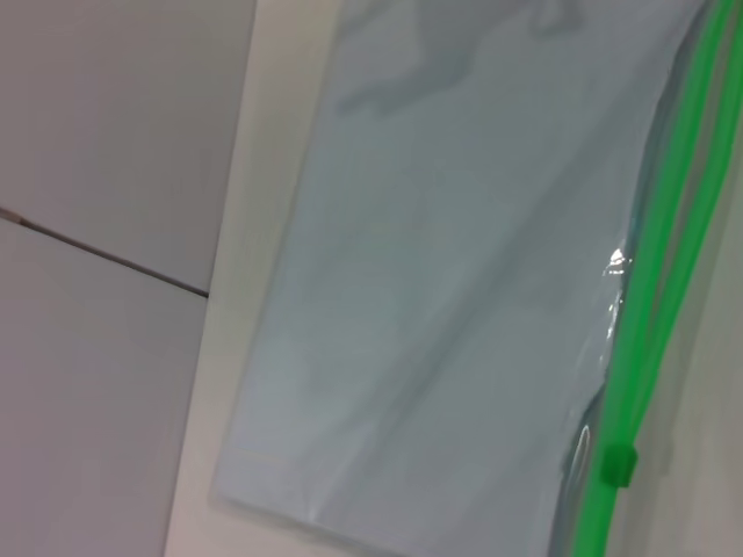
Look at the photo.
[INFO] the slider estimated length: 1.6 cm.
